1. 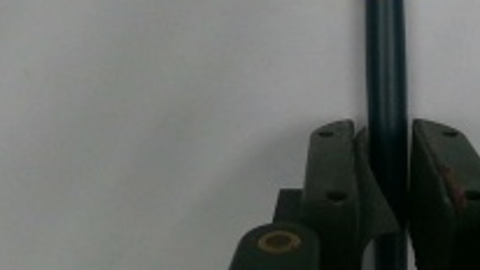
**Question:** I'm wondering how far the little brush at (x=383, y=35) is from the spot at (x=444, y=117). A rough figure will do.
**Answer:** About 2cm.

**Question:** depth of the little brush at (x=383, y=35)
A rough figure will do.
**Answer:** About 10cm.

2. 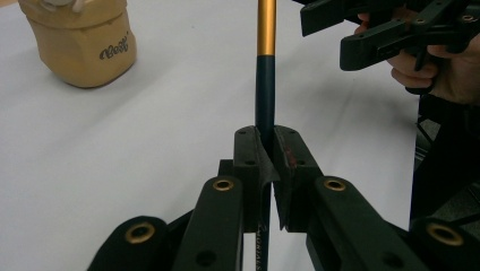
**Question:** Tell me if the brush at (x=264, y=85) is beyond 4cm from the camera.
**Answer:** Yes.

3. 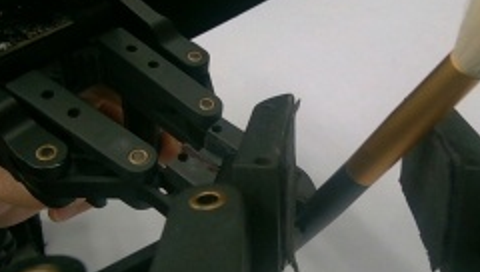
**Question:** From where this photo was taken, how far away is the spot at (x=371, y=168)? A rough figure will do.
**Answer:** About 8cm.

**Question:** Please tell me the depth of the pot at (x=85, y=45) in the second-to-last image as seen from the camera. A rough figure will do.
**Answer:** About 20cm.

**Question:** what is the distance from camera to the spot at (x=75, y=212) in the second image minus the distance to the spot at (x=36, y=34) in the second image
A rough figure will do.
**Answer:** About -4cm.

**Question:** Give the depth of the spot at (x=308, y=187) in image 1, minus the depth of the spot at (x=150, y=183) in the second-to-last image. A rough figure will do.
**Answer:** -11cm.

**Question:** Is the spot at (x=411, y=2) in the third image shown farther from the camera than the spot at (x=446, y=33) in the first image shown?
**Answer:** Yes.

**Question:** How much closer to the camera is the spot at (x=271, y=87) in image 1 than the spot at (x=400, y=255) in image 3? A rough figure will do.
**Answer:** 10cm.

